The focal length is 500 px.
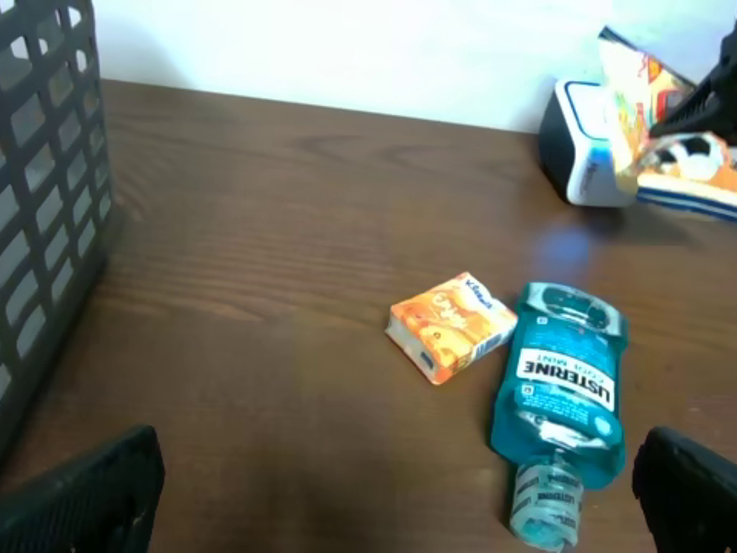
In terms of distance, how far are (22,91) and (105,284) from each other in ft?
0.499

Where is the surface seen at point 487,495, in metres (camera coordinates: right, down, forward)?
(0.063, 0.116, 0.259)

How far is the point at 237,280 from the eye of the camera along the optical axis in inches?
14.07

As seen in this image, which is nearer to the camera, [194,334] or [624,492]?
[624,492]

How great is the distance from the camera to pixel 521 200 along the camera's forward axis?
489mm

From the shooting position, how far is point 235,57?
0.561 meters

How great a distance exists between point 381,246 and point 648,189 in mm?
221

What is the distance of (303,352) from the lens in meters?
0.317

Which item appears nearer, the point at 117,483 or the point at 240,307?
the point at 117,483

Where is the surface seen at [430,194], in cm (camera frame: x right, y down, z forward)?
(6.0, -7.8, 47.5)

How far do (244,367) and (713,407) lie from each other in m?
0.308

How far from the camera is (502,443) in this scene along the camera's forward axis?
0.270 metres

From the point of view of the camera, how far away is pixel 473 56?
558mm

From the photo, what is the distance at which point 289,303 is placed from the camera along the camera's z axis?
1.137ft

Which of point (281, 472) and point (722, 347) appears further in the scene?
point (722, 347)

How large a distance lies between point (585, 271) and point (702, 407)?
13.9 cm

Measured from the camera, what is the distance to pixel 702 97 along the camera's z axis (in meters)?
0.390
